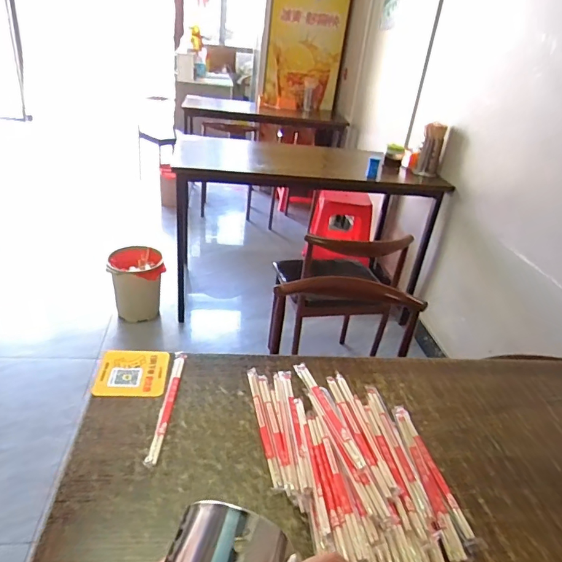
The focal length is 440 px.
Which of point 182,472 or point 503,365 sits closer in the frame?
point 182,472

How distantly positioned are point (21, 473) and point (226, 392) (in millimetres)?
1085

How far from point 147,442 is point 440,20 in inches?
100.59

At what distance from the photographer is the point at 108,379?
653mm

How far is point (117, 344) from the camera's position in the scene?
2.070 meters

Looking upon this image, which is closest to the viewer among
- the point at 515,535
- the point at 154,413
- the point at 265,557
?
the point at 265,557

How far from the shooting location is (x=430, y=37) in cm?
241.2

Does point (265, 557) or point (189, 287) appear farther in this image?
point (189, 287)

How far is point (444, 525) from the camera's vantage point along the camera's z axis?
504mm

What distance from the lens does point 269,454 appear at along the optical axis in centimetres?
56.9

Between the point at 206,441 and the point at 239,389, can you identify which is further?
the point at 239,389

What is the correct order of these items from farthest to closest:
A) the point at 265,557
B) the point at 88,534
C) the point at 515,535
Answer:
the point at 515,535, the point at 88,534, the point at 265,557

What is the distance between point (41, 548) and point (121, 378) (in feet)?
0.824

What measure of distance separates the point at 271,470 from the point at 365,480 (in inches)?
4.61

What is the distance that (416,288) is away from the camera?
7.478 ft

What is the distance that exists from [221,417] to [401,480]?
0.818 feet

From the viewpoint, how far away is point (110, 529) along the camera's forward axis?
0.466 m

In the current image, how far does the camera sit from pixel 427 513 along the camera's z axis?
502 mm

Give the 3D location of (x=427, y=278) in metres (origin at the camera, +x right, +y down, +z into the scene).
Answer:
(0.720, -0.011, 2.171)

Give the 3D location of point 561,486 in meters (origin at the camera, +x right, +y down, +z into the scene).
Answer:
(0.372, 0.273, 0.587)

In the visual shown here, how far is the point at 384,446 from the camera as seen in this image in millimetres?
569

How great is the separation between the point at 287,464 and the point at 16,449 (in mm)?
1294

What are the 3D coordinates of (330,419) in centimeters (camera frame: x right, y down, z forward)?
(6.6, 18.6, 58.9)
